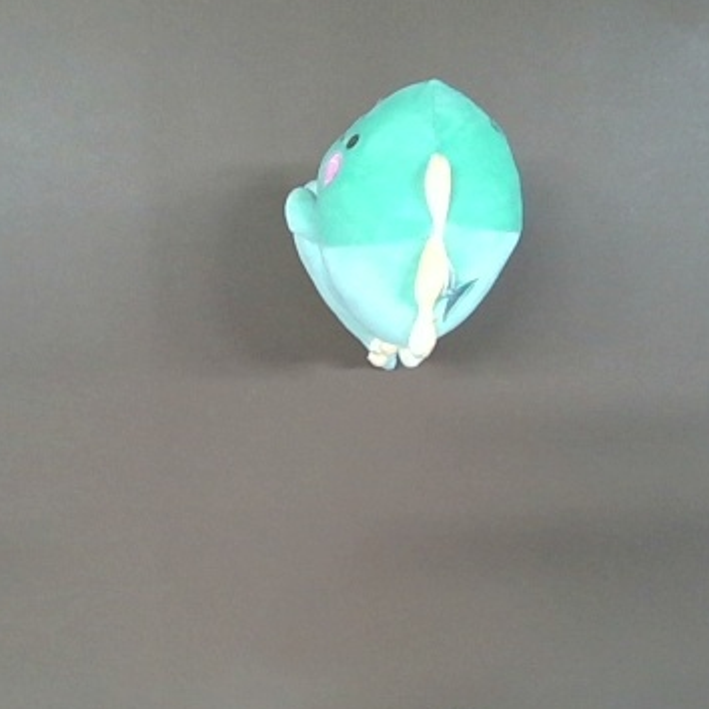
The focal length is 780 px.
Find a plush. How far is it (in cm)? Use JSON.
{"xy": [407, 223], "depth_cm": 35.9}
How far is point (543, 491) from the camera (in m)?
0.579
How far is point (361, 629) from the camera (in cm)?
61.2
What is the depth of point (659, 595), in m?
0.599
